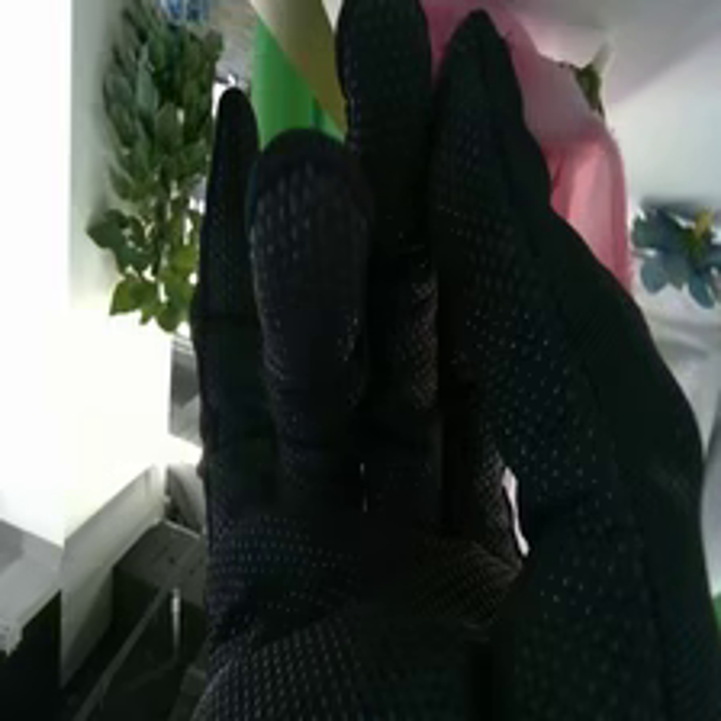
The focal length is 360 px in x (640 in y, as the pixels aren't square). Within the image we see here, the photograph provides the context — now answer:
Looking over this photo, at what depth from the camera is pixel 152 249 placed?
7.711 ft

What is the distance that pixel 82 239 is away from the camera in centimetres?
207.8

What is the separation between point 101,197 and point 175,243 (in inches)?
16.81

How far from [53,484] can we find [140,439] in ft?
1.88

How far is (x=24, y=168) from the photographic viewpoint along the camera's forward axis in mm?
1944

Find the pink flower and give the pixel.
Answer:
(587, 185)

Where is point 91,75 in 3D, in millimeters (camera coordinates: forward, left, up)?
(1991, 1506, 877)

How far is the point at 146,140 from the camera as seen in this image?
2.21 meters

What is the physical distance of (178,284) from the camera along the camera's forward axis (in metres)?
2.46

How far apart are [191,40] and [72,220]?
2.956 feet

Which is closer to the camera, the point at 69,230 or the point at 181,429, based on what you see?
the point at 69,230

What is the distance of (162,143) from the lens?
2253 mm

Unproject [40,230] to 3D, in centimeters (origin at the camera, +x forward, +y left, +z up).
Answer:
(199.2, 179.1, 39.7)

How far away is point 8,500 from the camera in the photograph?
7.280ft

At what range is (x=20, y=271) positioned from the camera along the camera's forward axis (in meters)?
2.02

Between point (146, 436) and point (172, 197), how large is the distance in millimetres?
1089

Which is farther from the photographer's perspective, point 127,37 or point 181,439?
point 181,439
